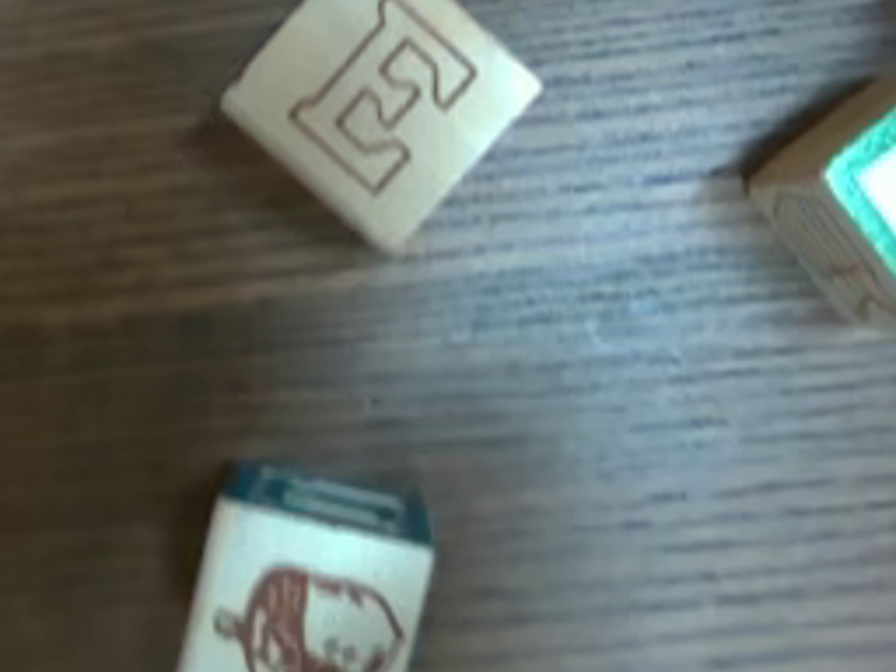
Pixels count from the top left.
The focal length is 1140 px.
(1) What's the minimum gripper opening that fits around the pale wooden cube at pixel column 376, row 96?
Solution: In reality, the pale wooden cube at pixel column 376, row 96 is 3.0 centimeters wide.
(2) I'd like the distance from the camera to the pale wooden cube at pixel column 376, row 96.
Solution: The pale wooden cube at pixel column 376, row 96 sits 14.5 centimeters from the camera.
